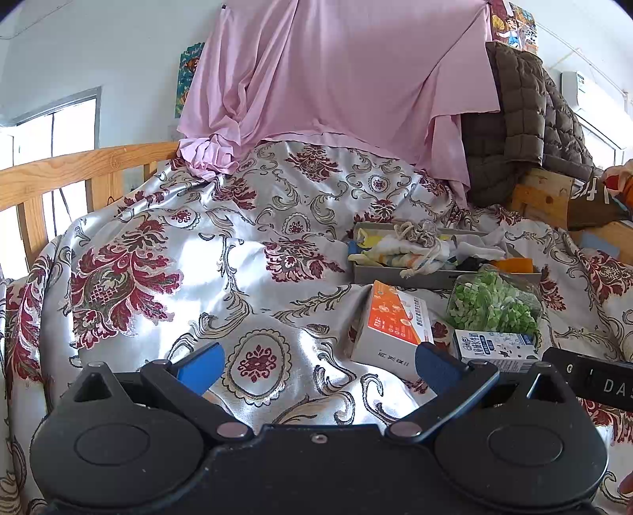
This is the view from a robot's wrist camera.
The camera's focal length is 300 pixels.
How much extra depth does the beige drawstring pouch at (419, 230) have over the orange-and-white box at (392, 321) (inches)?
5.6 in.
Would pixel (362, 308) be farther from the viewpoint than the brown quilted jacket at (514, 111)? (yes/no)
No.
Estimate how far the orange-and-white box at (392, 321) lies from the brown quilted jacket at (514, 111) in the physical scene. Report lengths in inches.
35.0 in.
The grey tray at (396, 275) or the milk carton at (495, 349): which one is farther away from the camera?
The grey tray.
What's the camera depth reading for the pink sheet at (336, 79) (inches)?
40.3 in.
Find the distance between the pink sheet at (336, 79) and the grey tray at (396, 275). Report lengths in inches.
38.4 in.
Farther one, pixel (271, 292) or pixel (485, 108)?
Pixel (485, 108).
